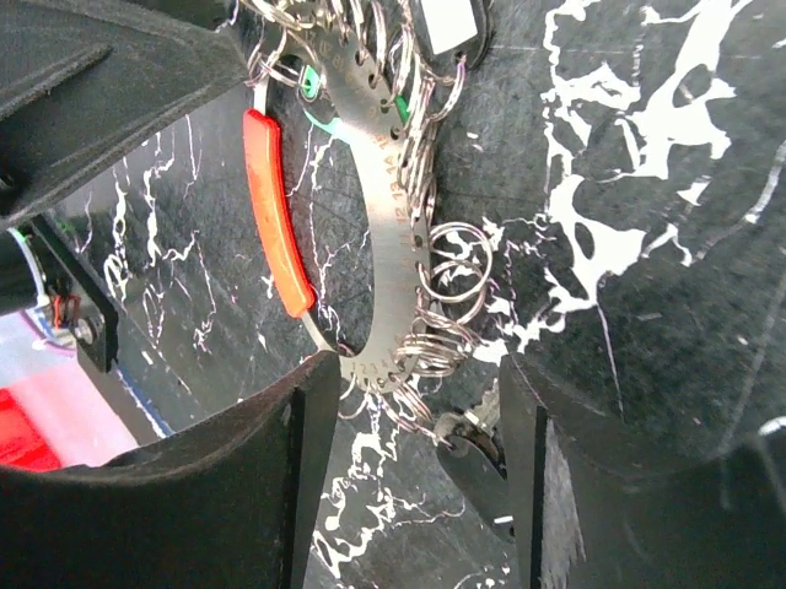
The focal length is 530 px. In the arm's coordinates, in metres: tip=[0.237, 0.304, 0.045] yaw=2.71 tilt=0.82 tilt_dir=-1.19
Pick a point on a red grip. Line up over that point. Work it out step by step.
Red grip: at (260, 125)
Going straight down, the gripper lands at: (474, 330)
Offset right in the picture ≈ -0.089 m
Offset up in the picture ≈ 0.061 m
Picture right, in the arm's axes = (cos(yaw), sin(yaw)) = (cos(2.71), sin(2.71)) = (-0.908, 0.418)
Picture up, in the arm's axes = (-sin(yaw), cos(yaw)) = (-0.418, -0.908)
Move = offset right × picture right + offset up × picture up = -0.089 × (-0.908, 0.418) + 0.061 × (-0.418, -0.908) = (0.055, -0.093) m
New position = tip + move = (0.237, 0.304) + (0.055, -0.093) = (0.292, 0.211) m
Distance to move = √(0.055² + (-0.093)²) = 0.108 m
Lined up before moving (within 0.02 m)? 0.108 ≥ 0.02, so no
